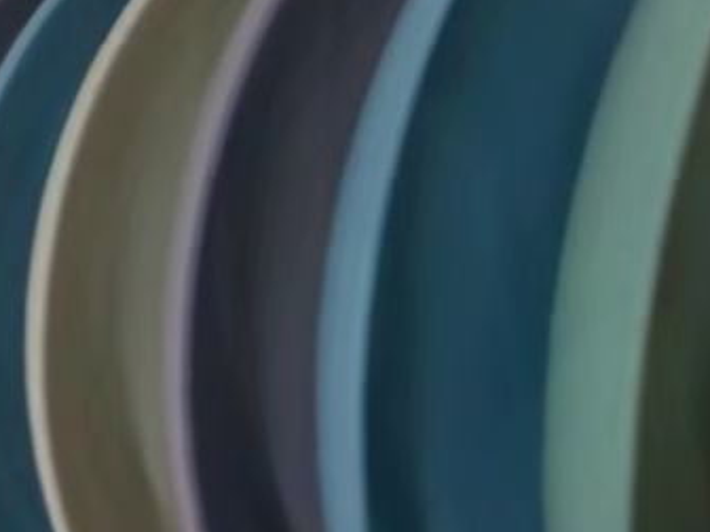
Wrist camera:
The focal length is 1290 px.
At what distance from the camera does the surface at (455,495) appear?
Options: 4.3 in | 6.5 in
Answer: 6.5 in
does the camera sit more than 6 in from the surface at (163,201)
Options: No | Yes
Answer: Yes
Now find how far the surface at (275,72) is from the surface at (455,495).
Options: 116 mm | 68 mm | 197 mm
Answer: 68 mm
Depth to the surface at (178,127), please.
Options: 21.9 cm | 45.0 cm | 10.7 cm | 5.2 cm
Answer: 21.9 cm
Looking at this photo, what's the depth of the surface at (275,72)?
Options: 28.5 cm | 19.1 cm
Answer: 19.1 cm
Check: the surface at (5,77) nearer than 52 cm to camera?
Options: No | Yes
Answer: Yes
